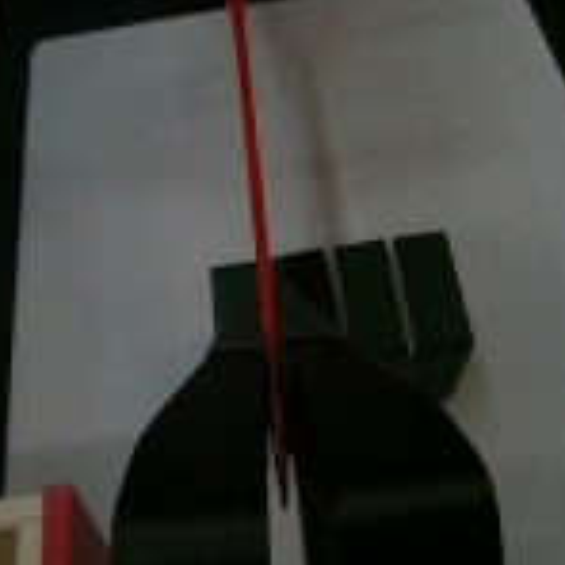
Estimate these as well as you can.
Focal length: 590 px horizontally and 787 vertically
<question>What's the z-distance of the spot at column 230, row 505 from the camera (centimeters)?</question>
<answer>Somewhere near 7.6 centimetres.</answer>
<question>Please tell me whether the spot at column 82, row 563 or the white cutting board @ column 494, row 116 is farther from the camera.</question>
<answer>The white cutting board @ column 494, row 116 is further away.</answer>
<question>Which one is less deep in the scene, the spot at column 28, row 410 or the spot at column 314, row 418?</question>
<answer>It's the spot at column 314, row 418.</answer>
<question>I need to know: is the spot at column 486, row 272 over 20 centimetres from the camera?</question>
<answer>Yep.</answer>
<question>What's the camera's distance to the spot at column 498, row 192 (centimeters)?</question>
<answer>Roughly 27.2 centimetres.</answer>
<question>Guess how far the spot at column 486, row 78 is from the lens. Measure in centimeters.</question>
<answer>Its depth is about 30.4 centimetres.</answer>
